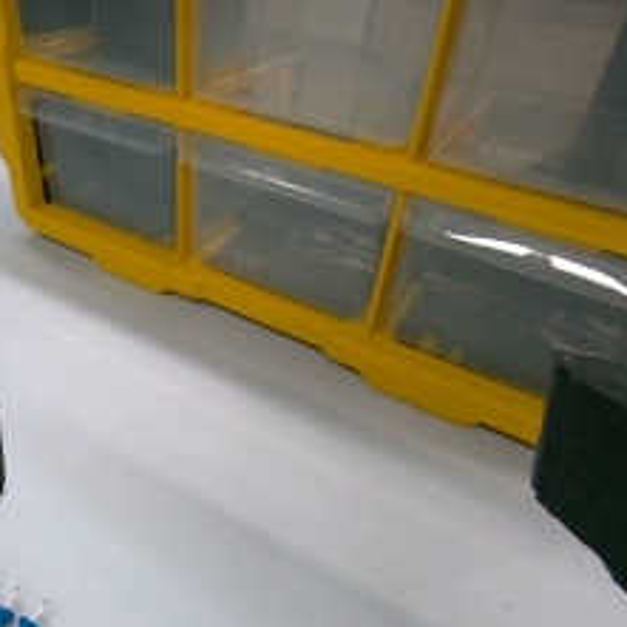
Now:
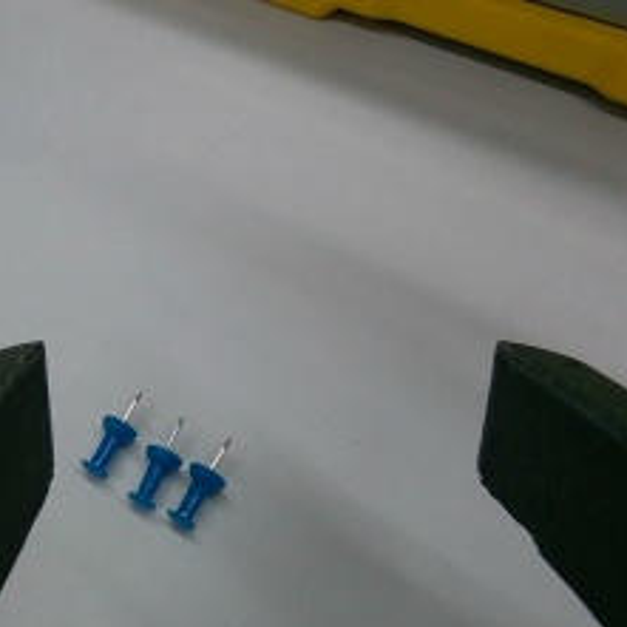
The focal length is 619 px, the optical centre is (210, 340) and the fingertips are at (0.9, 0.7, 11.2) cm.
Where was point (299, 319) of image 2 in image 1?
[108, 517]
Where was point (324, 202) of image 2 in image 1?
[141, 434]
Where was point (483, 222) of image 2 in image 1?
[242, 448]
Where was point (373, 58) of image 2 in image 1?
[190, 324]
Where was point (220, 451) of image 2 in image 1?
[40, 607]
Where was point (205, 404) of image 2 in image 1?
[36, 576]
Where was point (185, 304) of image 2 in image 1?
[35, 508]
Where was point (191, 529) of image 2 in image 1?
out of view
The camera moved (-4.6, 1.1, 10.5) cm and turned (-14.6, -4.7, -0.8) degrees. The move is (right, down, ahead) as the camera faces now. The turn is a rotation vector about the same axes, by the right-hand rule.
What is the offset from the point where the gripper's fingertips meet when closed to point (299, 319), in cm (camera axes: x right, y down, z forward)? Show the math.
Match in image 1: (108, 517)
Lens distortion: small
Corrected for the turn = (108, 517) rotated by (14.6, 4.7, 0.8) degrees = (161, 353)
Disparity in x = 161 - 299 = -138 px
Pixels from centre = 161 - 210 = -49 px
Depth = (focal length × move right - pixels from centre × move ahead) / disparity = (619 × (-4.6) - (-49) × 10.5) / (-138) = (-2847.4 - (-514.5)) / (-138) = -2332.9 / (-138) = 16.9 cm
Right of the camera = (x - centre x) × depth / focal length = (299 - 210) × 16.9 / 619 = 2.4 cm
Down from the camera = (y - centre y) × depth / focal length = (319 - 340) × 16.9 / 619 = -0.6 cm
Offset = (right, down, depth) - fingertips = (2.4, -0.6, 16.9) - (0.9, 0.7, 11.2) = (1.5, -1.3, 5.7) cm
Is that point where the fingertips would close? no
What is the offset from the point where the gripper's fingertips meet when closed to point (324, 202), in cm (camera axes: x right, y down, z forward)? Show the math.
Match in image 1: (141, 434)
Lens distortion: small
Corrected for the turn = (141, 434) rotated by (14.6, 4.7, 0.8) degrees = (192, 275)
Disparity in x = 192 - 324 = -132 px
Pixels from centre = 192 - 210 = -18 px
Depth = (focal length × move right - pixels from centre × move ahead) / disparity = (619 × (-4.6) - (-18) × 10.5) / (-132) = (-2847.4 - (-189)) / (-132) = -2658.4 / (-132) = 20.1 cm
Right of the camera = (x - centre x) × depth / focal length = (324 - 210) × 20.1 / 619 = 3.7 cm
Down from the camera = (y - centre y) × depth / focal length = (202 - 340) × 20.1 / 619 = -4.5 cm
Offset = (right, down, depth) - fingertips = (3.7, -4.5, 20.1) - (0.9, 0.7, 11.2) = (2.8, -5.2, 8.9) cm
Is that point where the fingertips would close? no
